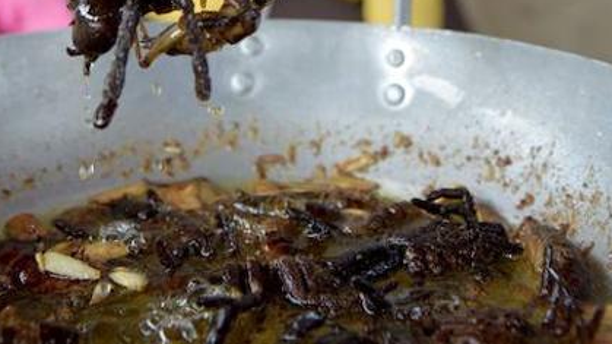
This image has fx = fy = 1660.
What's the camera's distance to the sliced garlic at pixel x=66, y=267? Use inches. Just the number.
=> 21.5
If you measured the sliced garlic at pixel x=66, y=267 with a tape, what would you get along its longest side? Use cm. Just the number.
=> 2.2
